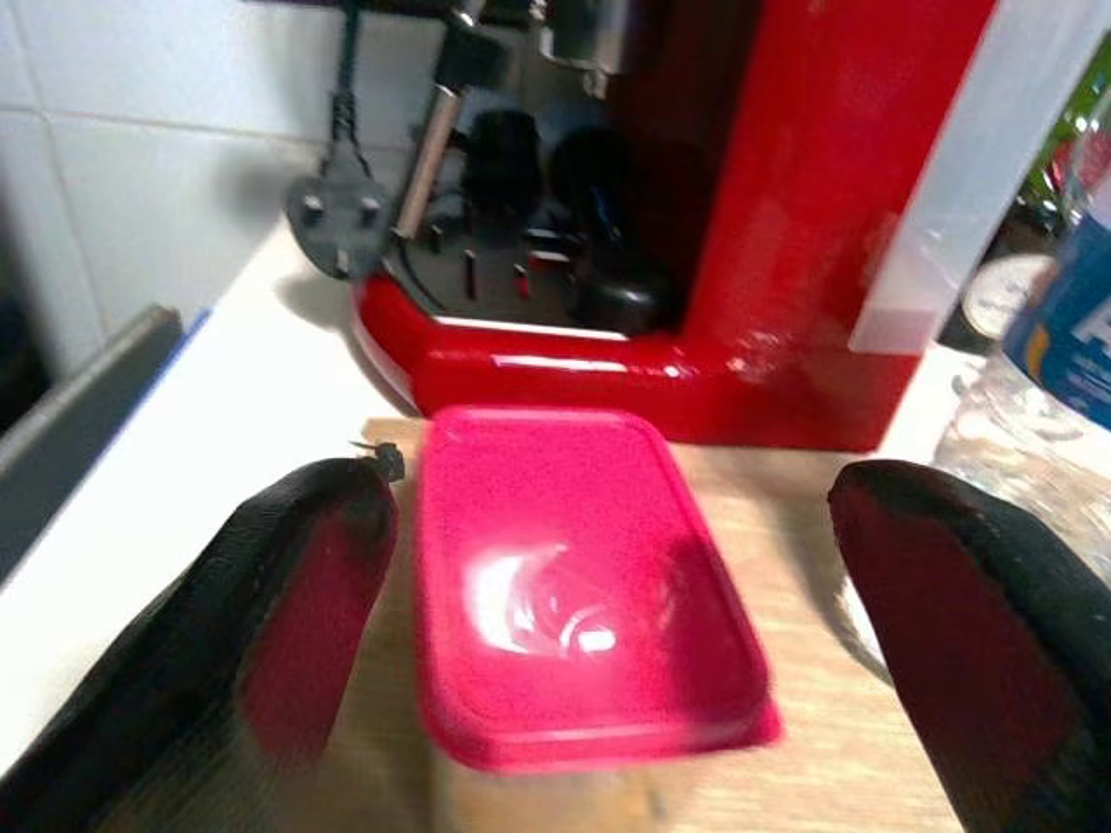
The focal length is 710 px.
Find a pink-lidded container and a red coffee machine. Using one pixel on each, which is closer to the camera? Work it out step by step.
Pink-lidded container: pixel (592, 658), depth ≈ 12.5 cm
Red coffee machine: pixel (776, 122), depth ≈ 21.8 cm
Depths: 12.5 < 21.8
Closer to the camera: pink-lidded container
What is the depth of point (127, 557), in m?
0.216
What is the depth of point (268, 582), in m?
0.067
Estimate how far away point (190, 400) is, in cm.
28.2
